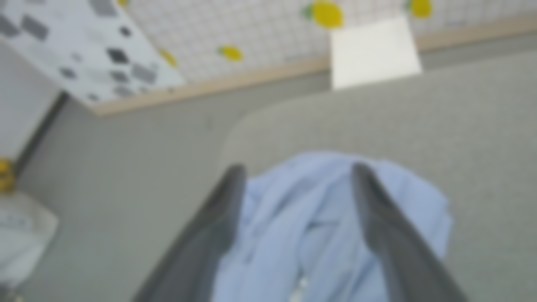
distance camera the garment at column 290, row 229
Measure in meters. 0.240 m
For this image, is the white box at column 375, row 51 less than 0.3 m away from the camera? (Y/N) N
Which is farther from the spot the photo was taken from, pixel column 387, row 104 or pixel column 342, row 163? pixel column 387, row 104
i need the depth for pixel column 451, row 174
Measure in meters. 0.259 m
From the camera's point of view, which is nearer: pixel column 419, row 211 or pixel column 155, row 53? pixel column 419, row 211
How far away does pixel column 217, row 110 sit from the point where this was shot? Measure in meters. 1.038 m
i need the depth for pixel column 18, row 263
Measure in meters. 0.910 m
